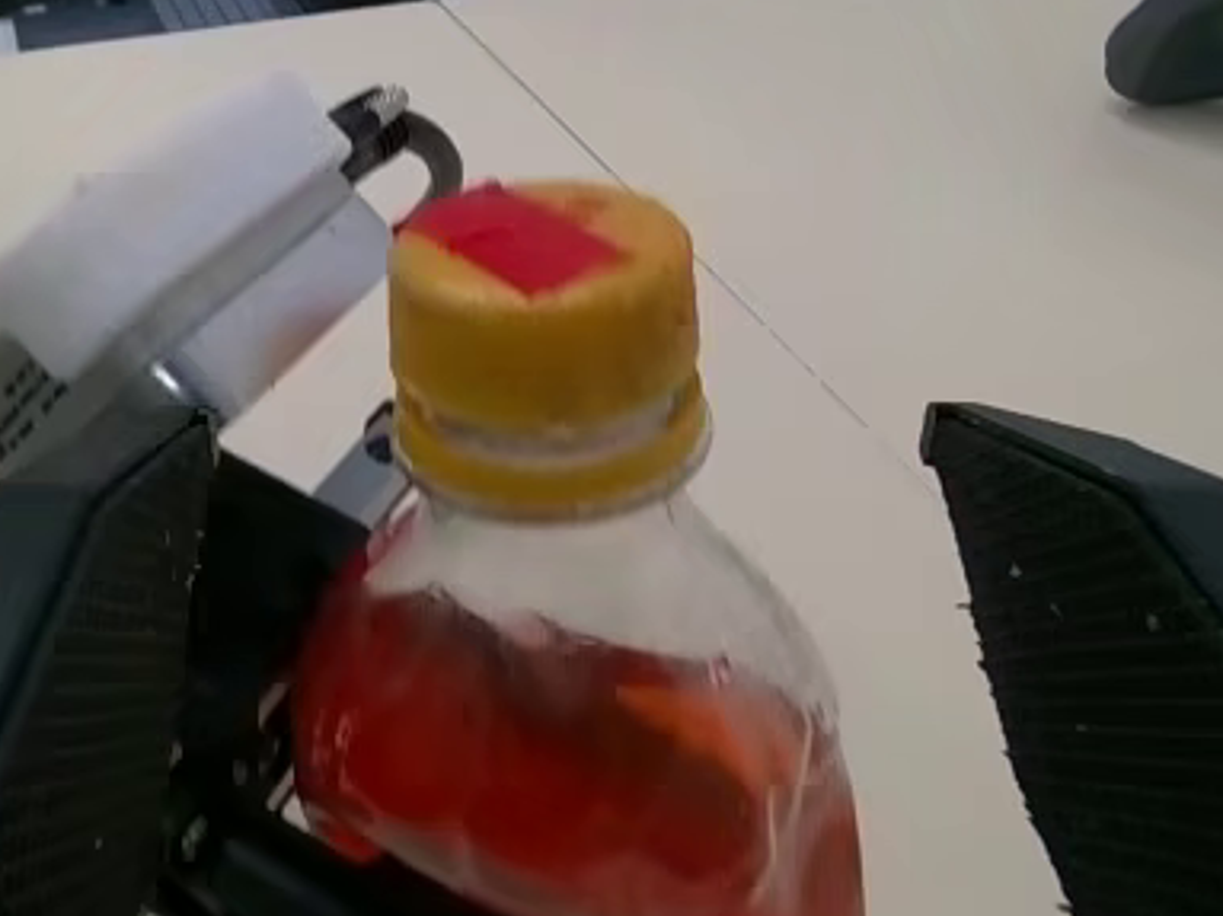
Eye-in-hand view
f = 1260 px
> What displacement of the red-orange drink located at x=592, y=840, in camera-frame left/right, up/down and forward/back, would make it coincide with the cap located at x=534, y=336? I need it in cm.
0.7 cm left; 4.8 cm up; 2.0 cm back
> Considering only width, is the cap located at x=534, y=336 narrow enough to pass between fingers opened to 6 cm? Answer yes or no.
yes
